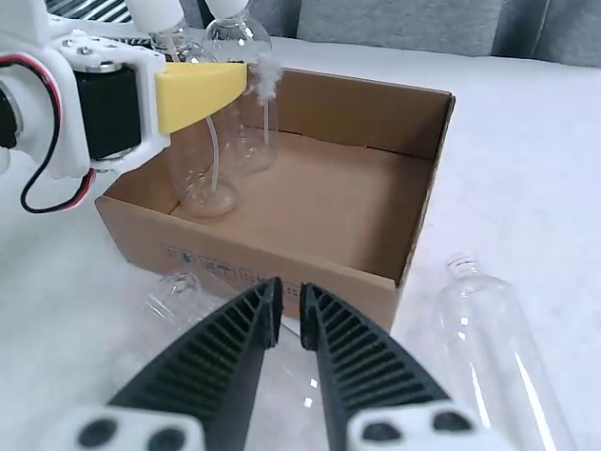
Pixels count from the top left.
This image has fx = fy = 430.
Operator: From the camera's point of view, is the cardboard box seen at (x=381, y=115) or the box wall seen at (x=259, y=271) farther away?
Robot: The cardboard box, I'd say.
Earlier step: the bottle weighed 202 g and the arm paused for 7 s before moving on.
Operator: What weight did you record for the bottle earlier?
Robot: The bottle's recorded weight was 202 g.
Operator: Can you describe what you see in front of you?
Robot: I see an open brown cardboard box on a white surface with clear bottles in and around it, a robot arm with a yellow finger at the left, and black gripper fingers at the bottom.
Operator: Between the uncapped bottle seen at (x=501, y=344) and the box wall seen at (x=259, y=271), what's the distance in mm?
Robot: Around 135 mm.
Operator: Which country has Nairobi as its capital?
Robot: Kenya
Operator: Depth estimate for the uncapped bottle seen at (x=501, y=344), please. Measure in mm.
Robot: The depth is 227 mm.
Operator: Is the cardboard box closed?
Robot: No, the box is open at the top.
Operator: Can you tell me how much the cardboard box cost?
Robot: Can't tell from the photo.
